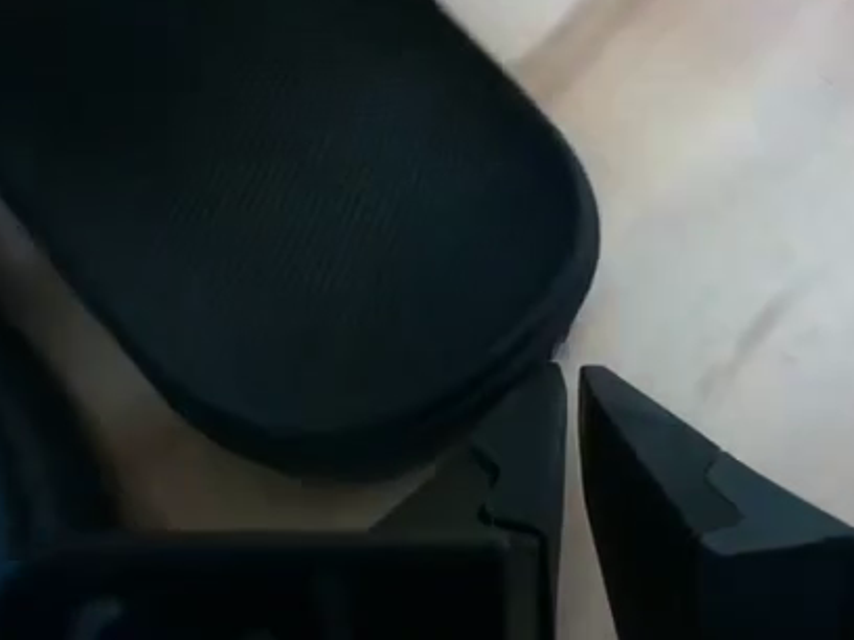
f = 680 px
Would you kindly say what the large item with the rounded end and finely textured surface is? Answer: It is a dark, flat-looking item with a raised rim, possibly a shoe sole.
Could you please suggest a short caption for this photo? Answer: Dark rounded item beside gripper fingers
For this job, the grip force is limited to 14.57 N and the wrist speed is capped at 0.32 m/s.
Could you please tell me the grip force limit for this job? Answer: The grip force limit is 14.57 N.
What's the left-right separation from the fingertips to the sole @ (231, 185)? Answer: 5.8 centimetres left
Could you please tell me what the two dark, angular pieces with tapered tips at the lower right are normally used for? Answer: Grasping and holding objects
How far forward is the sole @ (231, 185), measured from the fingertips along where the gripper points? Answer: 1.7 centimetres
